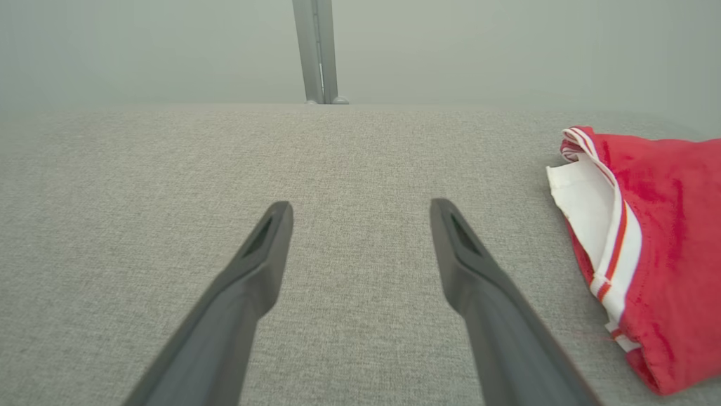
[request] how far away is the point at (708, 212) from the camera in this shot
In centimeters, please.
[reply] Close to 19.5 cm.
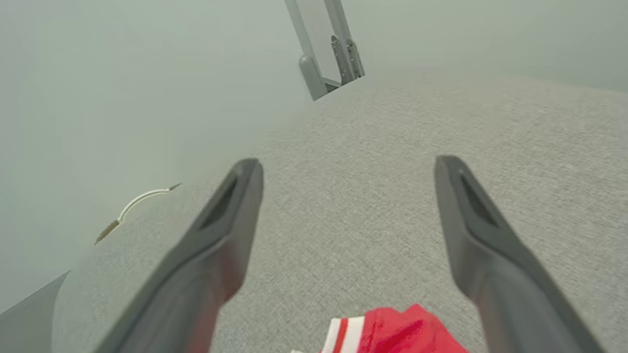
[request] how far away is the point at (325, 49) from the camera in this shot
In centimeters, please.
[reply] Close to 114.3 cm.
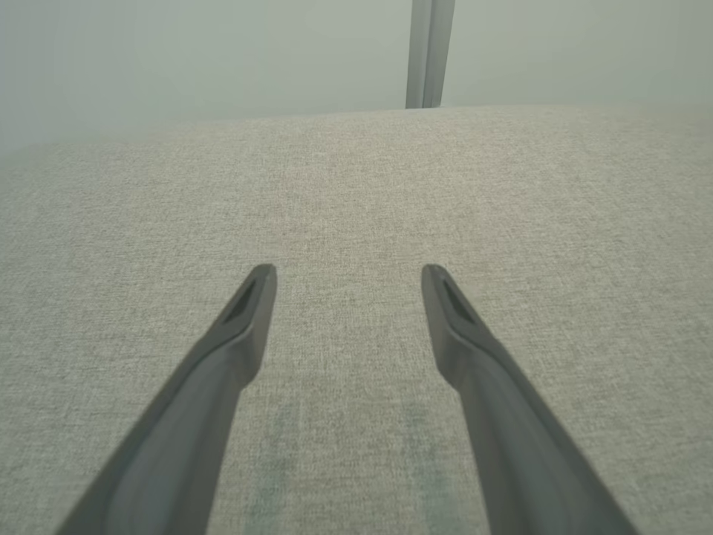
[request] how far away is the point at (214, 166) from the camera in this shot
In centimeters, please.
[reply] Close to 27.5 cm.
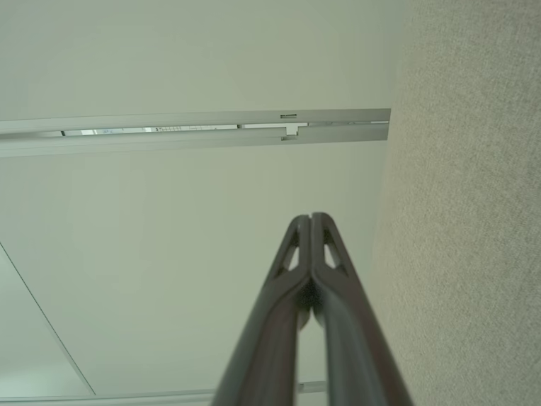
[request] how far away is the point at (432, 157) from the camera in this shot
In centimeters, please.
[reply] Close to 28.7 cm.
